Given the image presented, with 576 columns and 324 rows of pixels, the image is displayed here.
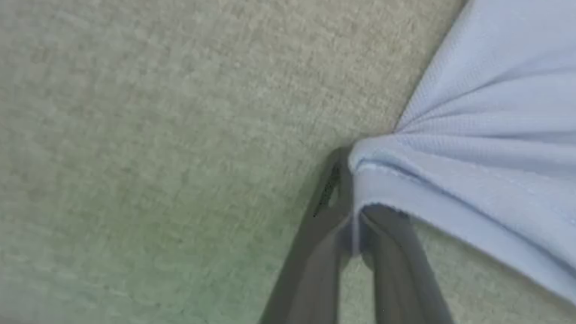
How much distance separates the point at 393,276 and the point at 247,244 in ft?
0.148

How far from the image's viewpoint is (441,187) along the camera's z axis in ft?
0.332

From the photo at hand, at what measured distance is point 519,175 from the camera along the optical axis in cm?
10.7

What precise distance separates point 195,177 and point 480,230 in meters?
0.083

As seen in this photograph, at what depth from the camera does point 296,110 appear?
9.6 cm

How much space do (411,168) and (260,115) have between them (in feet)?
0.143

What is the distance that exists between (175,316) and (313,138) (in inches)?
2.40

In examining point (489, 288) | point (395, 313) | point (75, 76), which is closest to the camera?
point (395, 313)

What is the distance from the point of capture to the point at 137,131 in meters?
0.096

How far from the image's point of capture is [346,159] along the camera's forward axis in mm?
98

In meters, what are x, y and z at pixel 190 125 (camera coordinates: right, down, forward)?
(-0.024, -0.009, 0.095)

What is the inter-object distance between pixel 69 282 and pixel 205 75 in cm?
6.3

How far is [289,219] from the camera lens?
103 millimetres

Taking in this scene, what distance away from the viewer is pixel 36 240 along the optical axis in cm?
10.0

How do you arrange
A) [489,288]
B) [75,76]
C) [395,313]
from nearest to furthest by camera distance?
1. [395,313]
2. [75,76]
3. [489,288]

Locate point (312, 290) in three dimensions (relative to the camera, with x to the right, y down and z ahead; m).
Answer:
(0.005, 0.023, 0.069)

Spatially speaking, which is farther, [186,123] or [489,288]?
[489,288]

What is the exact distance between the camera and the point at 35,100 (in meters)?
0.094

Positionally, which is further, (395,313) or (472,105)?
(472,105)

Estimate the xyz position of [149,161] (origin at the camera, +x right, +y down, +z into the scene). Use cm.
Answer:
(-3.4, 0.0, 9.7)

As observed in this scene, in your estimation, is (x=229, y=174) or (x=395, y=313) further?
(x=229, y=174)

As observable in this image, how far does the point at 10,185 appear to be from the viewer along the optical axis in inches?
3.80
